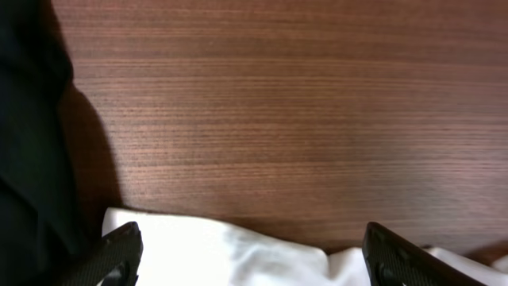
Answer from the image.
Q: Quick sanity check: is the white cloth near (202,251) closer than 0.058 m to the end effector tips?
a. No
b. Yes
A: a
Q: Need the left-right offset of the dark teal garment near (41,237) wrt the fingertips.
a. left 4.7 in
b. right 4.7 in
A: a
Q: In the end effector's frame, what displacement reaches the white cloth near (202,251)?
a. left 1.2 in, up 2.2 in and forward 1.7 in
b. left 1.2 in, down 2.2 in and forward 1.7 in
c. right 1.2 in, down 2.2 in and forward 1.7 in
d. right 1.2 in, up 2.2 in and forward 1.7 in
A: b
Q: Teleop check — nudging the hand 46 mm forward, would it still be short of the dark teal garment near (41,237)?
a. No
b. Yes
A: a
